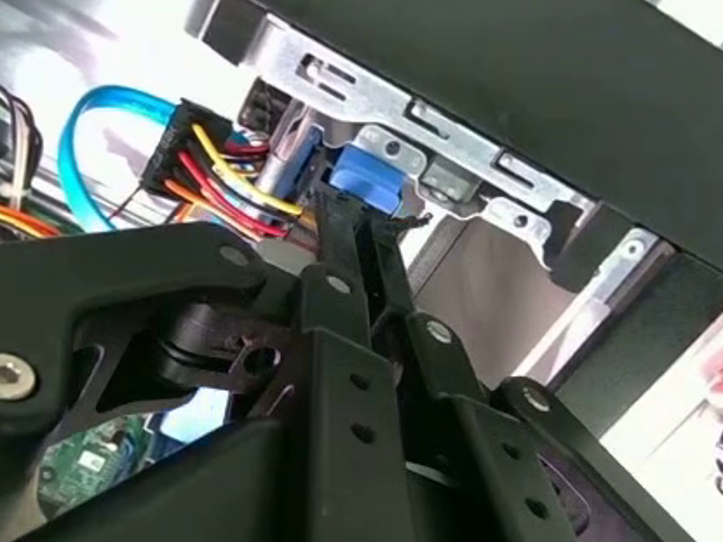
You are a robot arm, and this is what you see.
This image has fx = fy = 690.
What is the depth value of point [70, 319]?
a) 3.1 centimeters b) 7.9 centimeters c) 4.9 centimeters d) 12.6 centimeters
b
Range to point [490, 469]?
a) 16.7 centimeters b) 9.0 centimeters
b
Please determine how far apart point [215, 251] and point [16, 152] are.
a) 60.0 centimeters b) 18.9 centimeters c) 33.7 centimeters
b
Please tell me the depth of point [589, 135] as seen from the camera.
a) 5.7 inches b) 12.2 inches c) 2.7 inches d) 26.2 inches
a
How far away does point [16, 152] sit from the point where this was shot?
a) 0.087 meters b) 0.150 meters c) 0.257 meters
c
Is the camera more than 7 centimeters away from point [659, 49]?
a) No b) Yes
b
